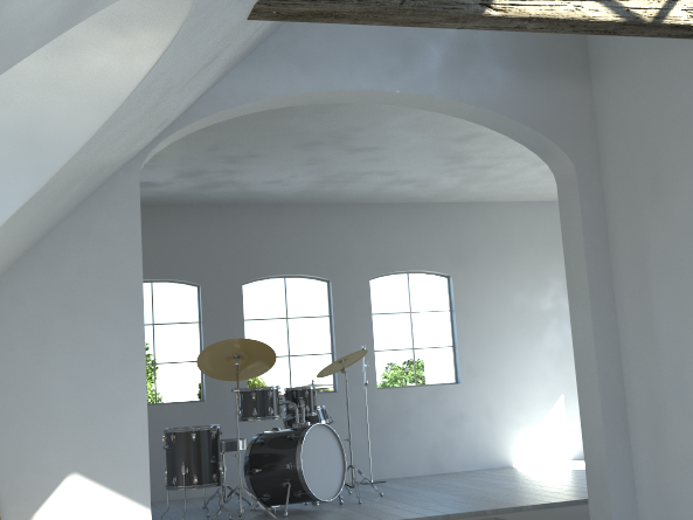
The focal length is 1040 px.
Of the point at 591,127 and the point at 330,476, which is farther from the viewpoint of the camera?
the point at 330,476

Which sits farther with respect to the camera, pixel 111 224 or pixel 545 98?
pixel 545 98

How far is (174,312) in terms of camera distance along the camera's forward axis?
10.7 m

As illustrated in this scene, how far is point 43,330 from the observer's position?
522 centimetres

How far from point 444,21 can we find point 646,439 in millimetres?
2687

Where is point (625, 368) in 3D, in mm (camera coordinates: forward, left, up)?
(6044, -1633, -634)

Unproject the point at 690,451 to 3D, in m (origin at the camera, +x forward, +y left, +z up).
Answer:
(5.47, -1.81, -1.01)

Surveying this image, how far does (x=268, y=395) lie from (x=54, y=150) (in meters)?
4.63

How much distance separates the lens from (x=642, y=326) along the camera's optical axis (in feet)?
19.2

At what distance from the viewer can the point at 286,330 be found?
431 inches

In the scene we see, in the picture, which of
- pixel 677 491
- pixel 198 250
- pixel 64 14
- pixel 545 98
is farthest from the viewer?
pixel 198 250

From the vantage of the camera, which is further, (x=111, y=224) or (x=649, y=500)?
(x=649, y=500)

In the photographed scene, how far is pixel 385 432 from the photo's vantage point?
10984 millimetres

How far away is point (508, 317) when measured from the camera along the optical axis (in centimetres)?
1157

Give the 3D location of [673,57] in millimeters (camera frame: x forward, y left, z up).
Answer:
(5473, -1752, 1082)

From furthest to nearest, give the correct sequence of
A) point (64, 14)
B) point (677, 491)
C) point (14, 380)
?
point (677, 491)
point (14, 380)
point (64, 14)

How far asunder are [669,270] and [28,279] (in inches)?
132

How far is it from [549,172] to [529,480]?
300cm

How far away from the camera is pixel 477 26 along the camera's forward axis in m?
4.88

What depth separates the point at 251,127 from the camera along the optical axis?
783 centimetres

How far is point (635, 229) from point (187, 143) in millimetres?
3761

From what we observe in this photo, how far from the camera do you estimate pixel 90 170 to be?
15.2 ft

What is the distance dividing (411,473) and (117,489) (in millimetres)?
6176
